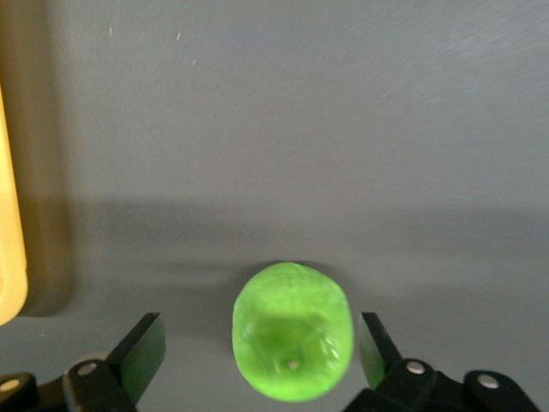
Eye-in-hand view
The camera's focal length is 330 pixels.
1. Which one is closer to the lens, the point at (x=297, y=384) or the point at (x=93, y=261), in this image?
I'd say the point at (x=297, y=384).
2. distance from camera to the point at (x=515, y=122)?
Estimated at 21.3 centimetres.
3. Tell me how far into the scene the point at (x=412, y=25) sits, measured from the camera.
Roughly 20.3 centimetres.
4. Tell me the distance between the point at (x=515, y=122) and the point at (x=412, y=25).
Best guess: 9.2 centimetres.
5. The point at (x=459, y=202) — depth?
The depth is 22.5 centimetres.
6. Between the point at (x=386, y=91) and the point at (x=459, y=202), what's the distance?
That's roughly 9.0 centimetres.
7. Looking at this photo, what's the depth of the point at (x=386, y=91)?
Roughly 21.1 centimetres from the viewpoint.
